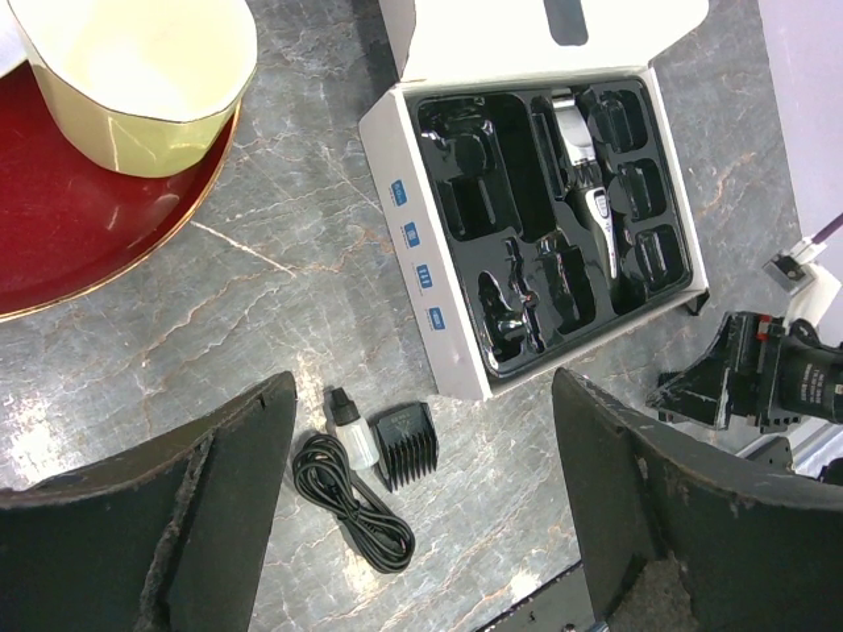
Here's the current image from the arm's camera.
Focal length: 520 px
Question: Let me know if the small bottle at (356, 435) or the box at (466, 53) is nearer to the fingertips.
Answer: The small bottle.

